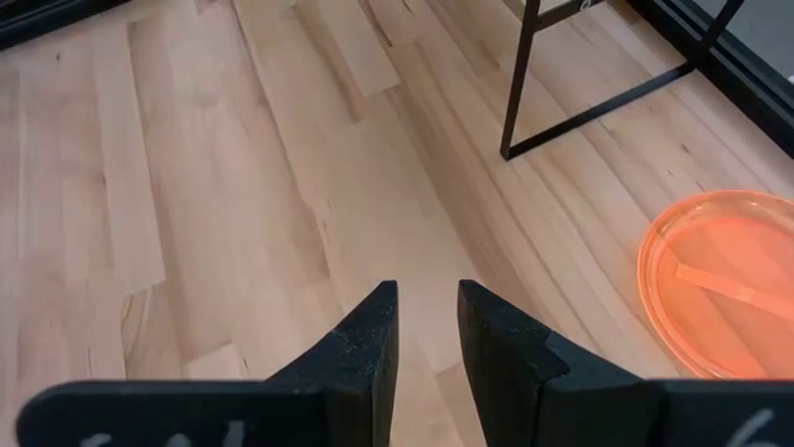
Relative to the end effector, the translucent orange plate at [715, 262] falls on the right.
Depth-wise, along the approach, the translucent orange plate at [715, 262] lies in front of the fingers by 18 cm.
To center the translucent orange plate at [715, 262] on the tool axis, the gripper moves 23 cm to the right and 8 cm down.
